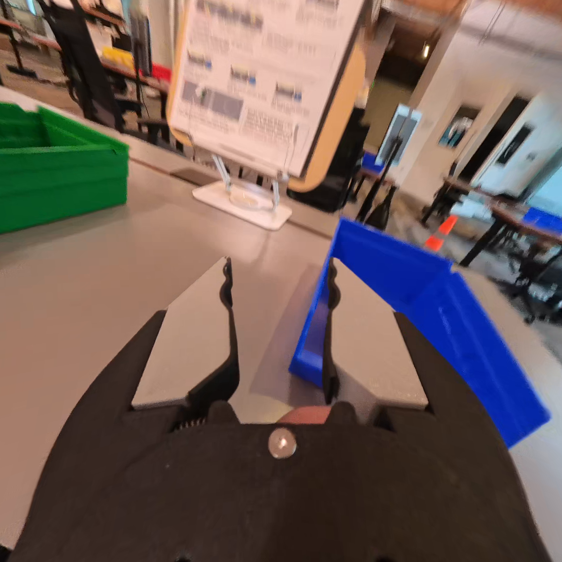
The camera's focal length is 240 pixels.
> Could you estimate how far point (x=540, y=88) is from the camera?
454.5 cm
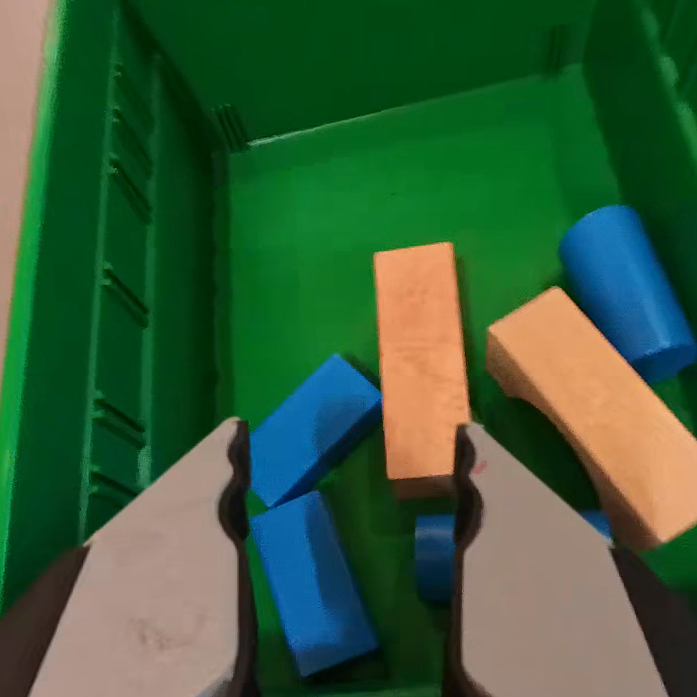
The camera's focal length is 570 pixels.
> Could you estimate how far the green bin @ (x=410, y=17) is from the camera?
28.3 cm
